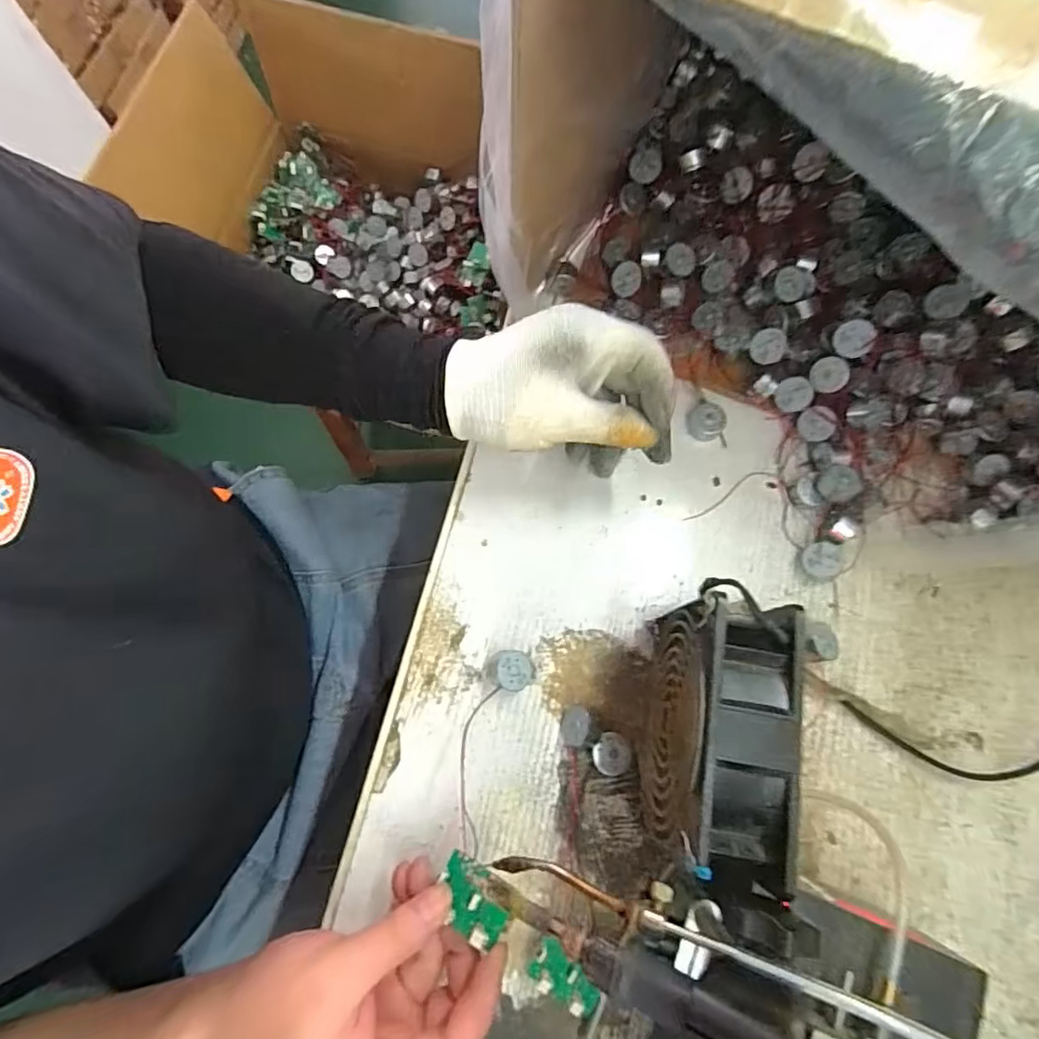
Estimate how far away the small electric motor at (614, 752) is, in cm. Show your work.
Endpoints: (611, 731), (611, 777)
True span ~ 2.8 cm
Apparent span = 777 - 731 = 46 px
Focal length ~ 570 px
Depth = focal length * true span / apparent span = 570 * 2.8 / 46 = 34.7 cm
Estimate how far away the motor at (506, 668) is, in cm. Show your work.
Endpoints: (485, 670), (534, 670)
True span ~ 3.1 cm
Apparent span = 534 - 485 = 49 px
Depth = focal length * true span / apparent span = 570 * 3.1 / 49 = 36.1 cm
